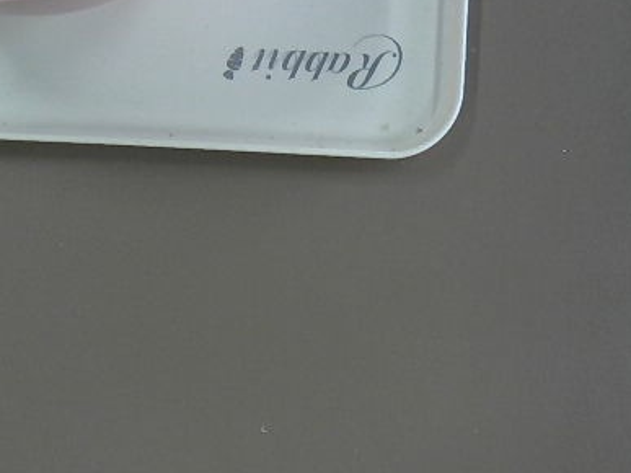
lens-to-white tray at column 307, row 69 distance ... 0.373 metres.
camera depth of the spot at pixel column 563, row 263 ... 0.370 metres.
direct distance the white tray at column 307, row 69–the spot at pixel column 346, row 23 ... 0.029 metres.
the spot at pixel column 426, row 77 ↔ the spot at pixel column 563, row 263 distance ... 0.113 metres.
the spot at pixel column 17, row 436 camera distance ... 0.370 metres.
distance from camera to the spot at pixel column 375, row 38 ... 0.373 metres.
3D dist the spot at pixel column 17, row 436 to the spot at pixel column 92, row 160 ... 0.139 metres.
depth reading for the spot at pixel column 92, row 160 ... 0.377 metres.
